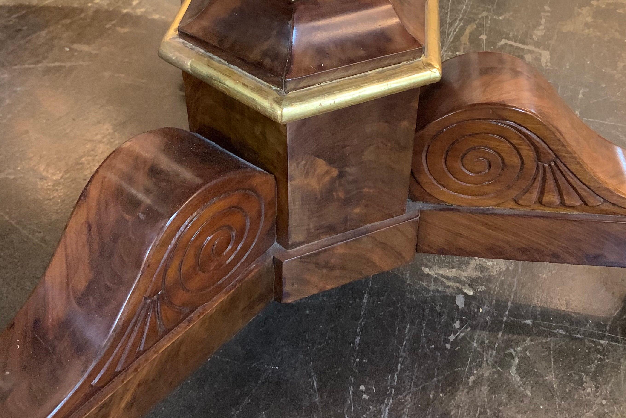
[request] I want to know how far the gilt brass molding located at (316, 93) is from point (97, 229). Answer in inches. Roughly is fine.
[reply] I get 7 in.
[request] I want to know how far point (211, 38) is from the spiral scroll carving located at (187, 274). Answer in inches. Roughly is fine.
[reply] I get 7 in.
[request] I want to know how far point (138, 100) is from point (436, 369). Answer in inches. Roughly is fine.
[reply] I get 21 in.
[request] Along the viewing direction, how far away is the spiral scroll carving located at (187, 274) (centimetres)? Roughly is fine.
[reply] Its depth is about 71 cm.
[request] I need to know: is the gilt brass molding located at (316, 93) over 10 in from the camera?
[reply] yes
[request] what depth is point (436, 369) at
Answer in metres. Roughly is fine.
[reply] Point (436, 369) sits about 0.85 m away.
